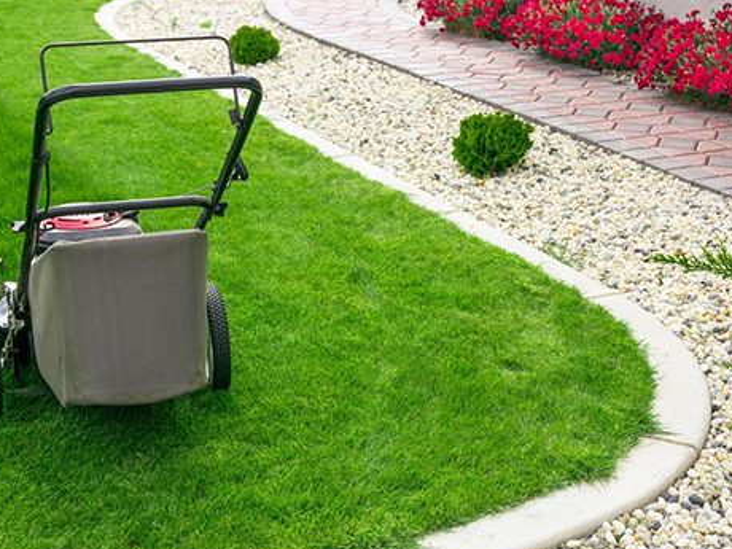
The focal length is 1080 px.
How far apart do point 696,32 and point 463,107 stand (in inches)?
73.3

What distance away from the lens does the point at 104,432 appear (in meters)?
3.54

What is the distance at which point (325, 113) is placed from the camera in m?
8.08

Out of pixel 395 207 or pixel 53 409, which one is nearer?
pixel 53 409

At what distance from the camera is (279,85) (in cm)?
906

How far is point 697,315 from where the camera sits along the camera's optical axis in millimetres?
4680

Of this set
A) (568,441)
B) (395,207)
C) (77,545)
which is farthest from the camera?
(395,207)

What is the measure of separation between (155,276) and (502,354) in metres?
1.63

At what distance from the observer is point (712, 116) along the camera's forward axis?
305 inches

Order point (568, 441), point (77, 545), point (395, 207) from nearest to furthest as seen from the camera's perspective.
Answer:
point (77, 545), point (568, 441), point (395, 207)

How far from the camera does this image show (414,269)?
16.4 feet

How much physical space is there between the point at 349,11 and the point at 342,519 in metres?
10.3

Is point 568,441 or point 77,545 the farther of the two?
point 568,441

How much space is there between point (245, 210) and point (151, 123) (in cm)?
212

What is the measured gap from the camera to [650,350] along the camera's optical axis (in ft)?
14.2

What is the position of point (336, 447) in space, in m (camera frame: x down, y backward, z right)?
(0.57, -3.54, -0.10)

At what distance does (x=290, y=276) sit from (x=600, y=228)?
5.80ft

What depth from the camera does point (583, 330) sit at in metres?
4.46

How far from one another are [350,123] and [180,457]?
15.4ft

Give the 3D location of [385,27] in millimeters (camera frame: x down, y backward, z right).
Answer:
(-2640, -11594, 211)

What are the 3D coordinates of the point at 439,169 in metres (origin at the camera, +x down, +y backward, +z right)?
(-0.65, -6.73, 0.46)

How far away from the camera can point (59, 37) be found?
10.8 m

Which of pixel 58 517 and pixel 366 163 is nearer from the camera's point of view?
pixel 58 517
